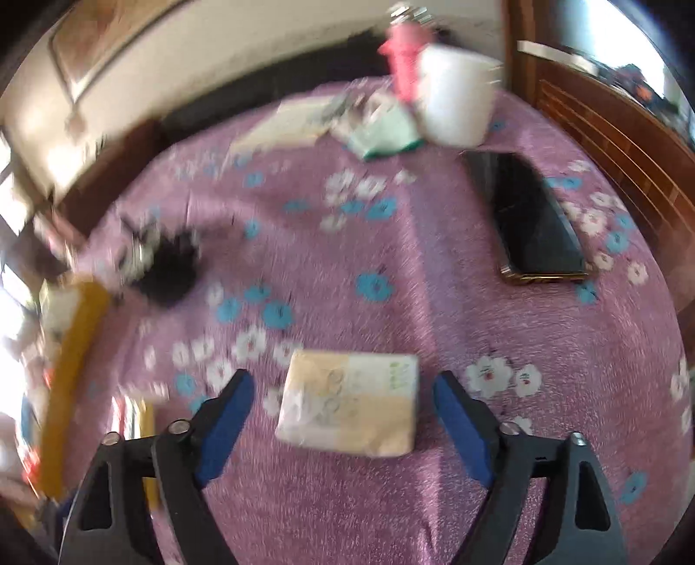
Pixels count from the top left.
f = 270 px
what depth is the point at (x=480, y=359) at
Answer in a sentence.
It's roughly 13cm from the lens.
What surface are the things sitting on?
A purple floral tablecloth
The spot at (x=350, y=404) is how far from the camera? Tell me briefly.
Depth: 11cm.
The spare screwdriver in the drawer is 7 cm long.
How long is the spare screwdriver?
The spare screwdriver is 7 cm long.
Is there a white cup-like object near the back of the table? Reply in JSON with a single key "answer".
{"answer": "yes"}
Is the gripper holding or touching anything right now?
No, nothing
